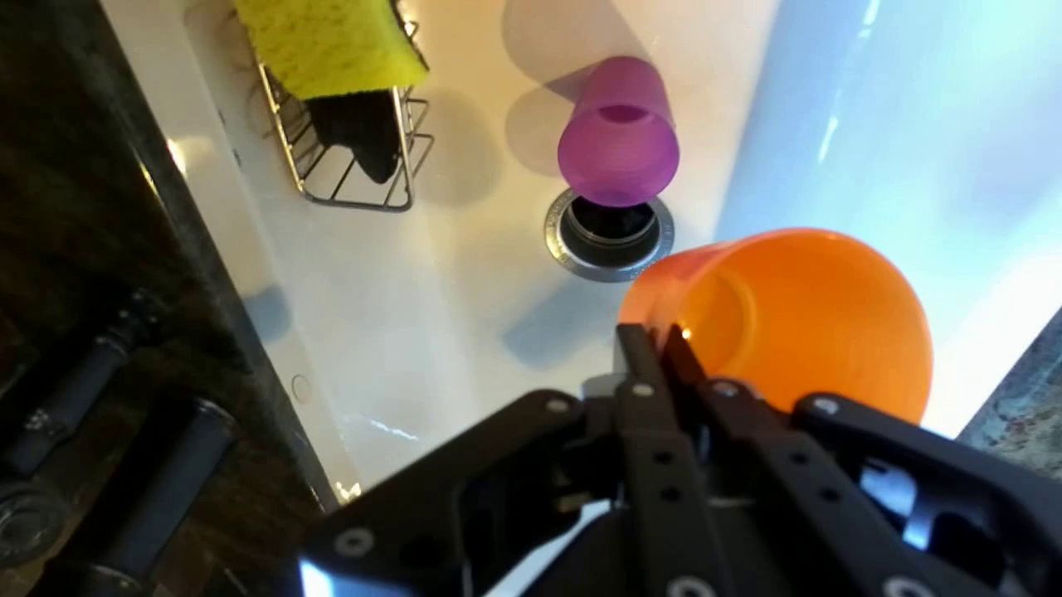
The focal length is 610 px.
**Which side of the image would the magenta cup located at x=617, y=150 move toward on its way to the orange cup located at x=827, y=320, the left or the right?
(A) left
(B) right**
(B)

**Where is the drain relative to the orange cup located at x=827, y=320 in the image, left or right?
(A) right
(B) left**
(B)

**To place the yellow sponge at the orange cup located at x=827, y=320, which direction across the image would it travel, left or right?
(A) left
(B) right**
(B)

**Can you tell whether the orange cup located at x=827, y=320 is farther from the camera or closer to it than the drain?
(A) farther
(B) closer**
(B)

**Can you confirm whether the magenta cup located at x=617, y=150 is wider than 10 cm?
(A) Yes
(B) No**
(B)

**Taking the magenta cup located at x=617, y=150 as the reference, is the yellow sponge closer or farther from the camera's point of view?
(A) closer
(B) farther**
(A)

